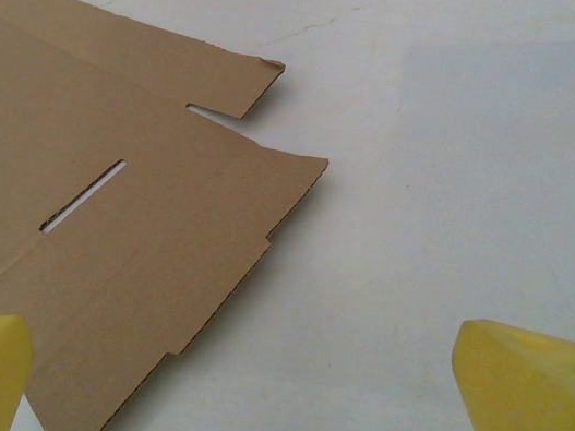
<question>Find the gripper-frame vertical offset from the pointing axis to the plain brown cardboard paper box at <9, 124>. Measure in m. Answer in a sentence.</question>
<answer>You'd move 0.02 metres down.</answer>
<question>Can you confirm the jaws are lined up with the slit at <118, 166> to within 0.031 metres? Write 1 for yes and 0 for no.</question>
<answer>0</answer>
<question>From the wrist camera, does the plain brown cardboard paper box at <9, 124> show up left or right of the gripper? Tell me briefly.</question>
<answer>Left, as far as I can tell.</answer>
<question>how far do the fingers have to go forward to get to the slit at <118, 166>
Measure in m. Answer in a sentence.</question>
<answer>It's 0.15 metres.</answer>
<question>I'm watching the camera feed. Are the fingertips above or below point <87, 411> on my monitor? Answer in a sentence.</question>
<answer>The fingertips appear above point <87, 411> in the photo.</answer>
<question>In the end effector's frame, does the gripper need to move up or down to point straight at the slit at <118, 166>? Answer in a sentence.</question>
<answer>Go down.</answer>
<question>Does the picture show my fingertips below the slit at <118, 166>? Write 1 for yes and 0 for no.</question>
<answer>1.</answer>
